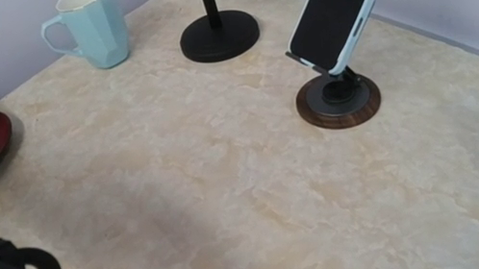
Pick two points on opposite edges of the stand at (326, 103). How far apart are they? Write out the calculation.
Physical size ≈ 9.4 cm
Edges: (298, 111), (379, 89)
Apparent size = sqrt((379 - 298)^2 + (111 - 89)^2) = 84 px
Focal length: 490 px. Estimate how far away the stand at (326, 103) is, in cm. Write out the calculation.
Depth = focal length * physical size / apparent size = 490 * 9.4 / 84 = 54.8 cm
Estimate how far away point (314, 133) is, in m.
0.512
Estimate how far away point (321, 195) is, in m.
0.457
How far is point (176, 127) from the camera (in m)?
0.576
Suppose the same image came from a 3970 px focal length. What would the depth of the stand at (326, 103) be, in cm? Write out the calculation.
Depth = focal length * physical size / apparent size = 3970 * 9.4 / 84 = 444.3 cm
